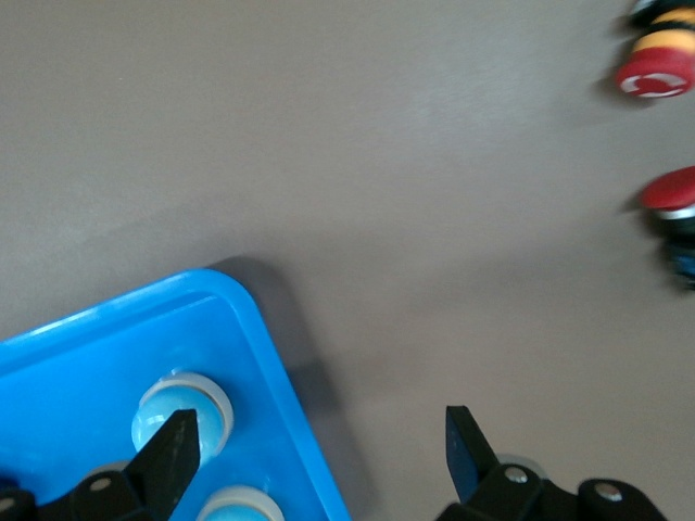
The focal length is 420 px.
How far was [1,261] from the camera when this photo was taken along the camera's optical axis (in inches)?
11.21

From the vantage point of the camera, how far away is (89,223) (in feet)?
0.91

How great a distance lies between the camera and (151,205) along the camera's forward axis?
0.28 m

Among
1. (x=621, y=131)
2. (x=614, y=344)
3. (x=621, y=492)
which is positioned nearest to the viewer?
(x=621, y=492)

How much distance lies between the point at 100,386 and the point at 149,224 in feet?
0.41

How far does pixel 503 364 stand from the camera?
28.9 cm

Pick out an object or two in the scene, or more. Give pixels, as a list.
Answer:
- bell (179,406)

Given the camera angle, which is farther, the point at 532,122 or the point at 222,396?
the point at 222,396

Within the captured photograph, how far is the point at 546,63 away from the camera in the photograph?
0.832 ft

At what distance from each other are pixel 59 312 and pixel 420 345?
0.828ft

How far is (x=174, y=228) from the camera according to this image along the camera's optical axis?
0.911 ft

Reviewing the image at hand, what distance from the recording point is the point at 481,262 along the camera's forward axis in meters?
0.28

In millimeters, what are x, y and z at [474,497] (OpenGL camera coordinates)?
(28, -54, -95)

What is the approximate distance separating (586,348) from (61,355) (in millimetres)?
363

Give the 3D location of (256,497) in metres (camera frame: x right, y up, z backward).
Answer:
(-0.068, -0.172, -0.304)

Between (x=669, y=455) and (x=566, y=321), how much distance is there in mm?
129

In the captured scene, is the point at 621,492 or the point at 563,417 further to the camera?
the point at 563,417

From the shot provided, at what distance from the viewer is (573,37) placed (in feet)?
0.82
